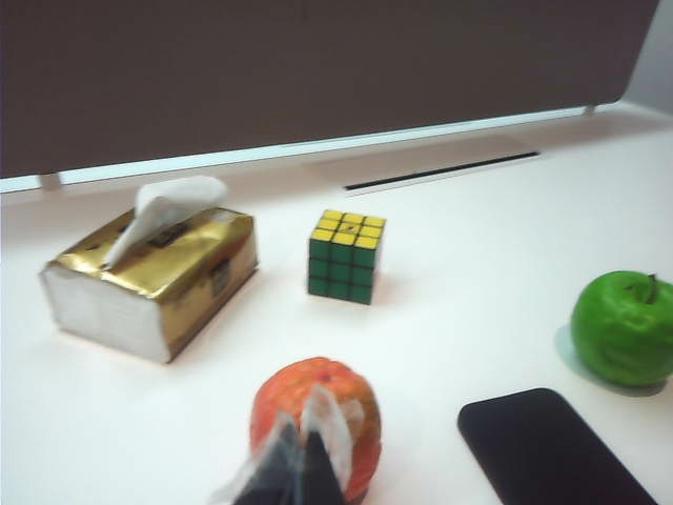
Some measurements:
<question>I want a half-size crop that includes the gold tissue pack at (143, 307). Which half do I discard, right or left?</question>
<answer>Right.</answer>
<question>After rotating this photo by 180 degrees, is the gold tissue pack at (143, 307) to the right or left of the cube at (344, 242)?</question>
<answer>Right.</answer>
